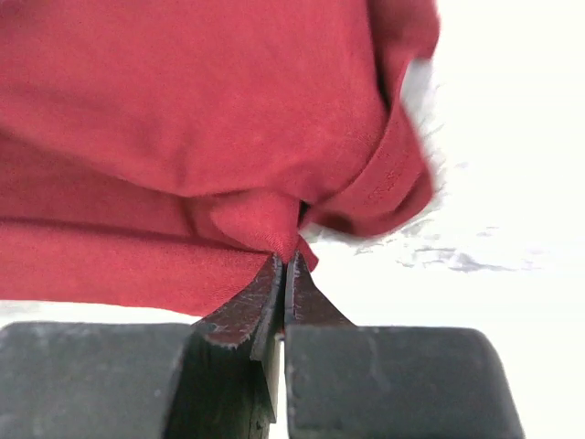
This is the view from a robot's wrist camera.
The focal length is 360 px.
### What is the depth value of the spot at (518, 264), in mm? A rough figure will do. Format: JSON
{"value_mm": 203}

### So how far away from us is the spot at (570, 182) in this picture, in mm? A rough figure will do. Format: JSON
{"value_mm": 190}

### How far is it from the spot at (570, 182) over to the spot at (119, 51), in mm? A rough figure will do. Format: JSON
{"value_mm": 248}

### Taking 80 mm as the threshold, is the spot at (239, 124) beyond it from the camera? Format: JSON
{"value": true}

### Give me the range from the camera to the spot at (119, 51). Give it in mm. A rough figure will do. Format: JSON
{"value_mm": 184}

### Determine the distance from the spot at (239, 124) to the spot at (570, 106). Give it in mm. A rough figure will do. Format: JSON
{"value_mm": 172}

